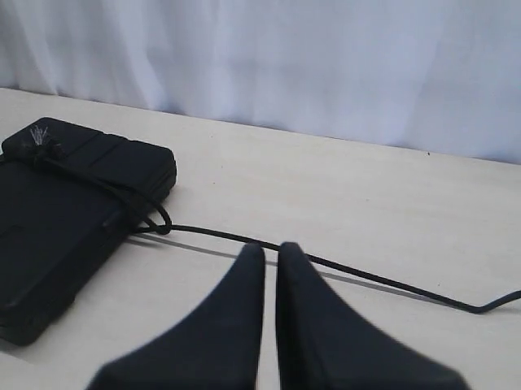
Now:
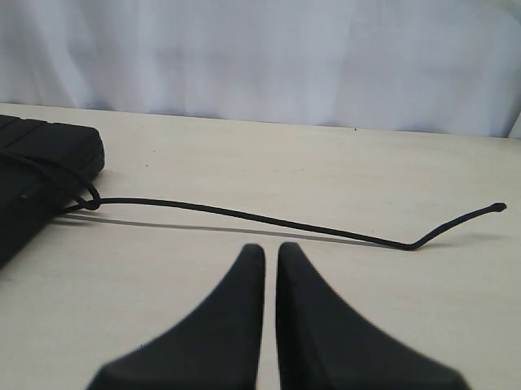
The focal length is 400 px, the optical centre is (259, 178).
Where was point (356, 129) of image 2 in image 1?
[430, 154]
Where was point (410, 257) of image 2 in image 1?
[476, 320]
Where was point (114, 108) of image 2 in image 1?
[186, 112]
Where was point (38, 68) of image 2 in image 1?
[118, 70]
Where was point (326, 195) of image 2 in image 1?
[391, 235]
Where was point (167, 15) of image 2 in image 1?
[244, 27]
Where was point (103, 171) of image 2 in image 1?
[174, 187]
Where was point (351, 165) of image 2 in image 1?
[420, 199]
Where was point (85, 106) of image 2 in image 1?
[158, 108]
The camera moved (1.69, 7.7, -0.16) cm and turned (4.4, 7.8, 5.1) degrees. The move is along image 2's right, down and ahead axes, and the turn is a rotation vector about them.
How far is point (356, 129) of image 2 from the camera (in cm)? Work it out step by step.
In image 1: (430, 154)
Lens distortion: small
Corrected for the turn = (430, 154) rotated by (-4.4, -7.8, -5.1) degrees = (367, 173)
Disparity in y = 173 - 129 = 44 px
Pixels from centre = 173 - 178 = -5 px
Depth = (focal length × move down - pixels from centre × move ahead) / disparity = (400 × 7.7 - (-5) × (-0.16)) / 44 = (3080 - 0.8) / 44 = 3079.2 / 44 = 70.0 cm
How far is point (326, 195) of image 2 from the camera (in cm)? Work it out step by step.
In image 1: (391, 235)
Lens distortion: small
Corrected for the turn = (391, 235) rotated by (-4.4, -7.8, -5.1) degrees = (340, 255)
Disparity in y = 255 - 195 = 60 px
Pixels from centre = 255 - 178 = 77 px
Depth = (focal length × move down - pixels from centre × move ahead) / disparity = (400 × 7.7 - 77 × (-0.16)) / 60 = (3080 - (-12.32)) / 60 = 3092.32 / 60 = 51.5 cm
